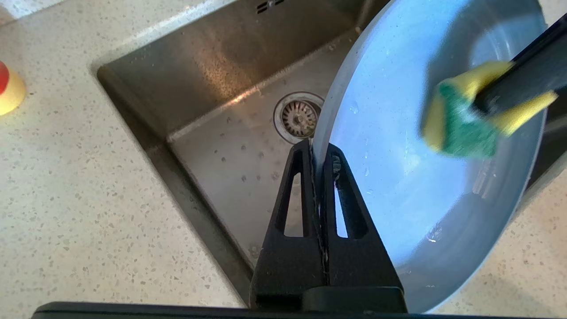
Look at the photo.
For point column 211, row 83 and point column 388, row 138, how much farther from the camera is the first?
11.7 in.
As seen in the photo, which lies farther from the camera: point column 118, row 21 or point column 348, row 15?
Point column 348, row 15.
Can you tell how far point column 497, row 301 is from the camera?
11.2 in.
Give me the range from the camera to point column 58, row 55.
12.4 in.
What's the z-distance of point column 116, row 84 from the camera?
14.1 in.
